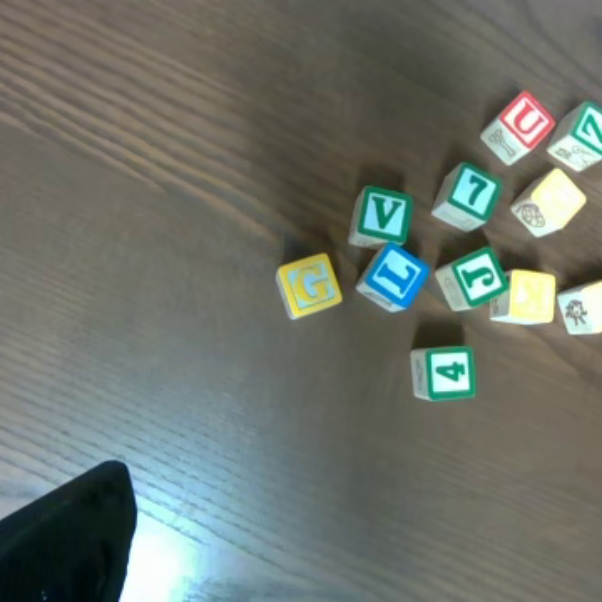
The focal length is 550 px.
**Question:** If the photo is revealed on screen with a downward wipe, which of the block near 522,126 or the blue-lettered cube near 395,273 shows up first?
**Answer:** The block.

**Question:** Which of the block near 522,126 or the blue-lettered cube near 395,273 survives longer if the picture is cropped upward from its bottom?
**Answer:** The block.

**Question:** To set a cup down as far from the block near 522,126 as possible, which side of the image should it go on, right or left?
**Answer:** Left.

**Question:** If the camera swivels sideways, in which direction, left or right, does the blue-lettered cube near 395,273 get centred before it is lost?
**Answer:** Right.

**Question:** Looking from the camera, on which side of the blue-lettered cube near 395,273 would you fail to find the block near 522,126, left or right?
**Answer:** Left.

